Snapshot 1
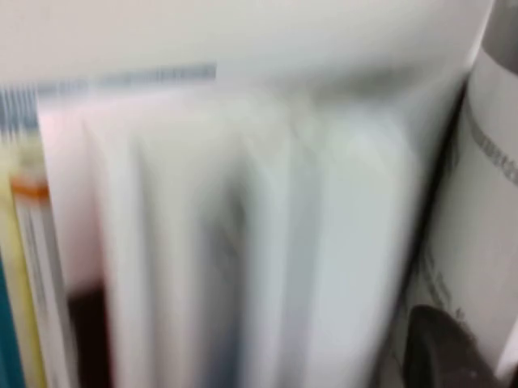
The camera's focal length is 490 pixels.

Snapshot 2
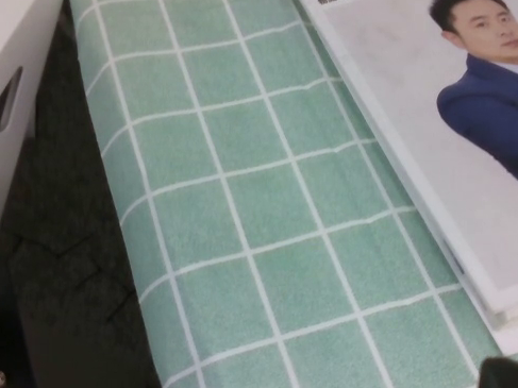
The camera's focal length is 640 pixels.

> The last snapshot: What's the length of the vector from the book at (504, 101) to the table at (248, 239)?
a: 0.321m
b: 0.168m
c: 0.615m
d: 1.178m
b: 0.168m
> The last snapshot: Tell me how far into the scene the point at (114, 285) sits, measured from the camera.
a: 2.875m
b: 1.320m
b: 1.320m
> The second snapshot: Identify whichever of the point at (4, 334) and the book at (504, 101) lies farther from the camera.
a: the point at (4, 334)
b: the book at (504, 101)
b: the book at (504, 101)
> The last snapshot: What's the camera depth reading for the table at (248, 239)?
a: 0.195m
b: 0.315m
b: 0.315m
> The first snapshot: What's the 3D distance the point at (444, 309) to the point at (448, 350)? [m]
0.020m
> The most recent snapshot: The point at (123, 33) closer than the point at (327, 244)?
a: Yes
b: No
b: No
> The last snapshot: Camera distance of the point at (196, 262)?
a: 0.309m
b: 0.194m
a: 0.309m
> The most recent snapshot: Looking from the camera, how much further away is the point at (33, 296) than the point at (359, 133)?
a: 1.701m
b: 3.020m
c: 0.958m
c: 0.958m
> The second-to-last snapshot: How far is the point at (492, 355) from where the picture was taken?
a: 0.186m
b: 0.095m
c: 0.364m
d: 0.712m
b: 0.095m
